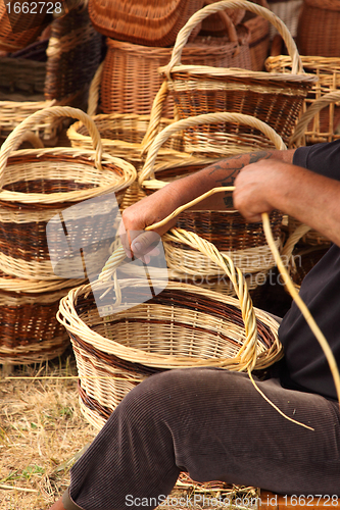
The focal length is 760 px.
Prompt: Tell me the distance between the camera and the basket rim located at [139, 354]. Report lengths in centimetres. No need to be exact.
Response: 132

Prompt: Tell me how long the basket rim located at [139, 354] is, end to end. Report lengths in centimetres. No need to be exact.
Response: 40

